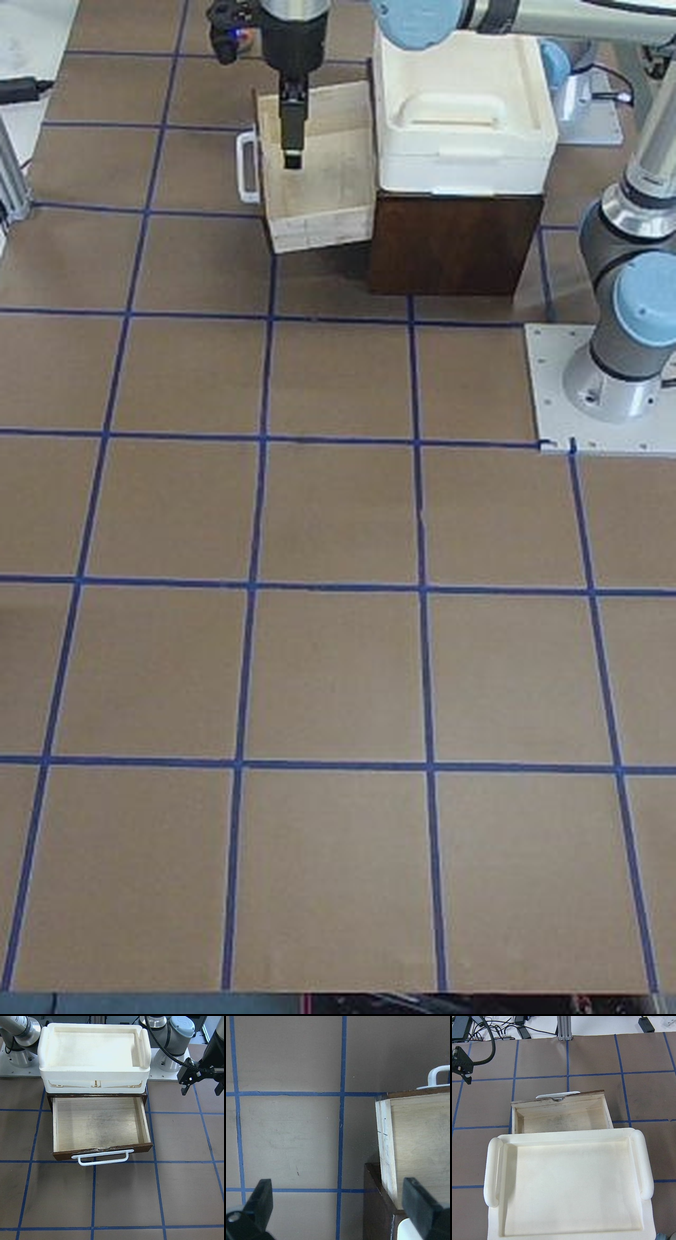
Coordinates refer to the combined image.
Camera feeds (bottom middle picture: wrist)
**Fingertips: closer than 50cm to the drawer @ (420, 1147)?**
Yep.

